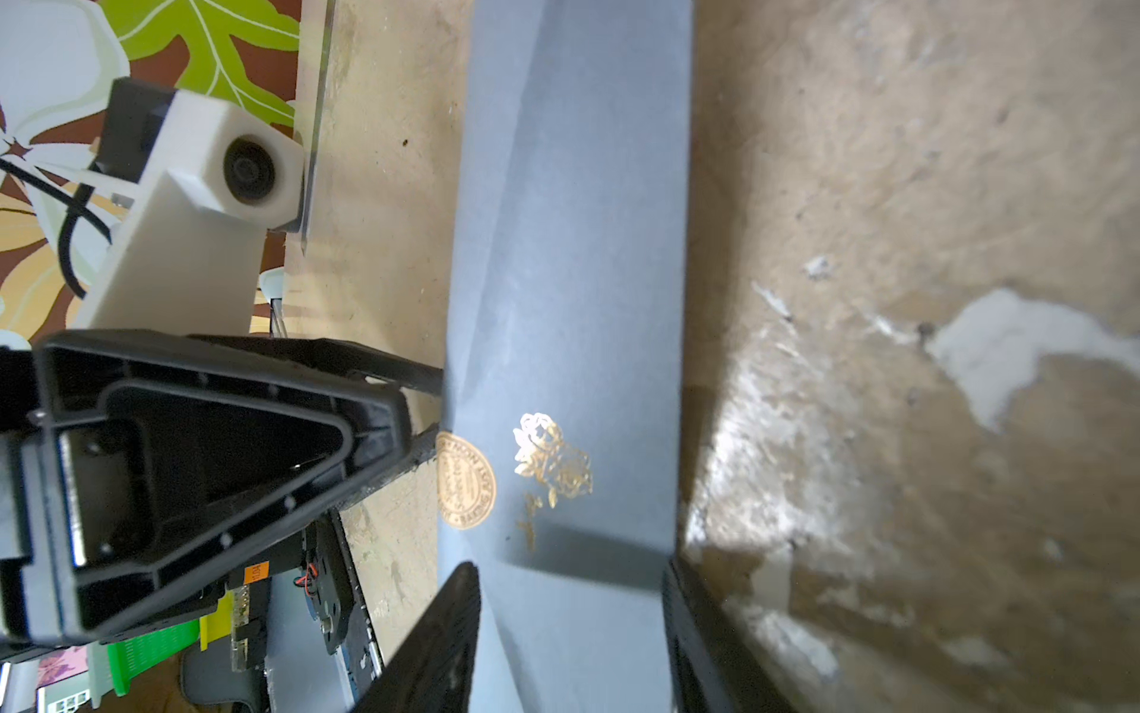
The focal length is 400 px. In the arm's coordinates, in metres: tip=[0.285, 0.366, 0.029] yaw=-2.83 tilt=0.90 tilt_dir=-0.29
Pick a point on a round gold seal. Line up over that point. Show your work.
Round gold seal: at (465, 481)
Going straight down, the gripper lands at: (624, 553)
Error right in the image ~ -0.033 m
Error up in the image ~ 0.017 m
Image right, in the arm's axes = (cos(yaw), sin(yaw)) = (cos(-2.83), sin(-2.83)) = (-0.952, -0.307)
Image up, in the arm's axes = (-sin(yaw), cos(yaw)) = (0.307, -0.952)
Move = error right * image right + error up * image up = -0.033 * (-0.952, -0.307) + 0.017 * (0.307, -0.952) = (0.037, -0.006) m
New position = tip + move = (0.285, 0.366) + (0.037, -0.006) = (0.322, 0.360) m
Length of the move = sqrt(0.037**2 + (-0.006)**2) = 0.037 m
Lined up before moving (within 0.02 m)? 0.037 >= 0.02, so no
